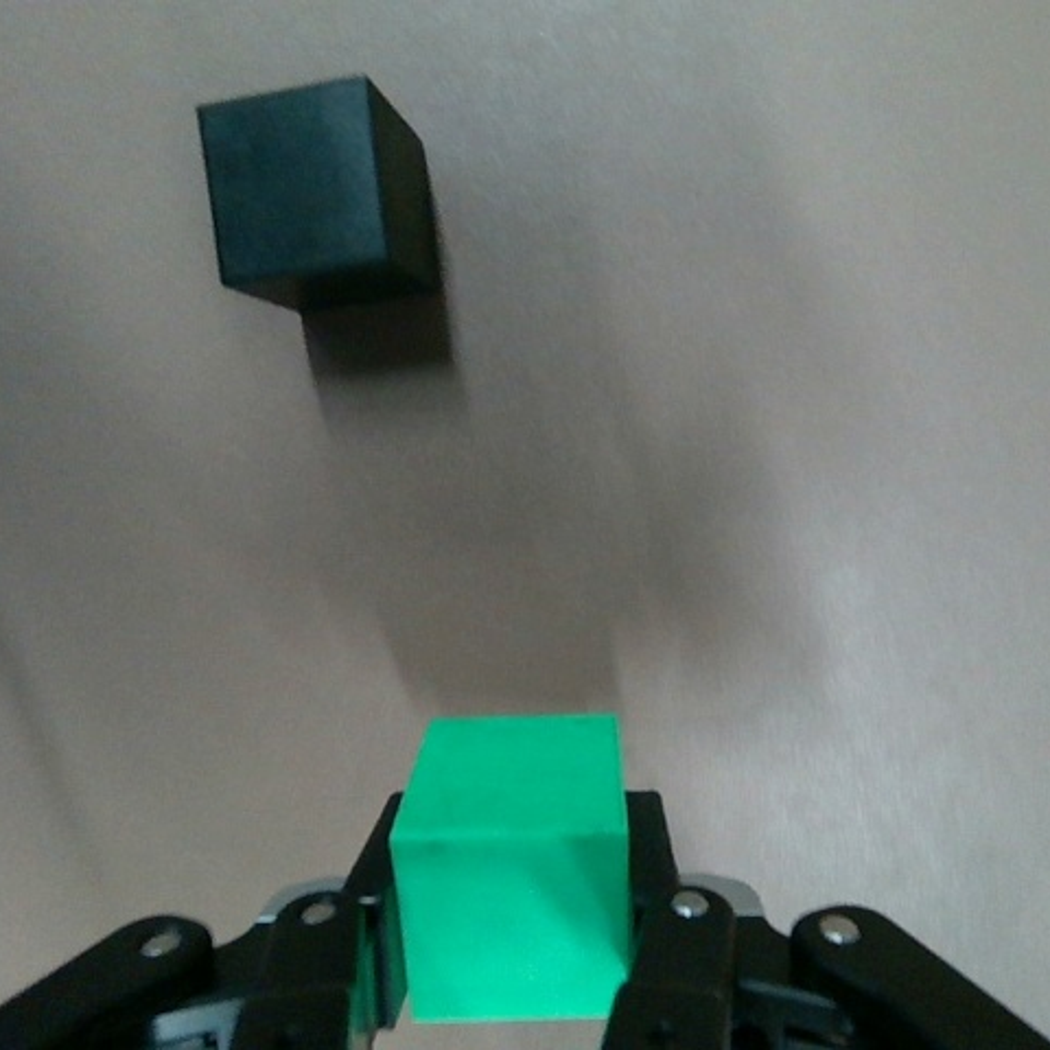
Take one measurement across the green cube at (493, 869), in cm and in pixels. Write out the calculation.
Actual span ≈ 3.4 cm
Edges: (395, 872), (627, 865)
Apparent span = sqrt((627 - 395)^2 + (872 - 865)^2) = 232 px
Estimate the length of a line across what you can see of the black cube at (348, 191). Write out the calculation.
Actual span ≈ 4.6 cm
Edges: (214, 214), (427, 178)
Apparent span = sqrt((427 - 214)^2 + (214 - 178)^2) = 216 px
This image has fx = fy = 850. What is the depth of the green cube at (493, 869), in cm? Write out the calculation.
Depth = focal length * actual span / apparent span = 850 * 3.4 / 232 = 12.5 cm
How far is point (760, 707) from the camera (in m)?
0.194
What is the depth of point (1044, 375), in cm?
17.9
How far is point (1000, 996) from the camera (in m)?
0.193
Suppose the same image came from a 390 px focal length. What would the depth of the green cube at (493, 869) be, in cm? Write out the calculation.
Depth = focal length * actual span / apparent span = 390 * 3.4 / 232 = 5.7 cm
